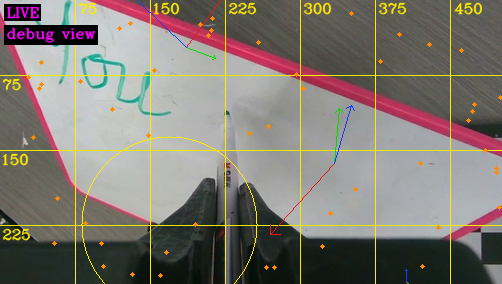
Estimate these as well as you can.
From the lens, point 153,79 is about 20.4 cm away.
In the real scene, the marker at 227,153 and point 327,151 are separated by 7.6 cm, point to point.
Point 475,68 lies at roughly 38.4 cm from the camera.
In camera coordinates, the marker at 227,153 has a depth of 15.3 cm.
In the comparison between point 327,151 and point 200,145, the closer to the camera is point 327,151.
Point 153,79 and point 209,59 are 4.8 cm apart.
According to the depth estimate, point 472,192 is 19.1 cm from the camera.
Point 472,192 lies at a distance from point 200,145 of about 17.7 cm.
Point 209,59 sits 17.8 cm from the camera.
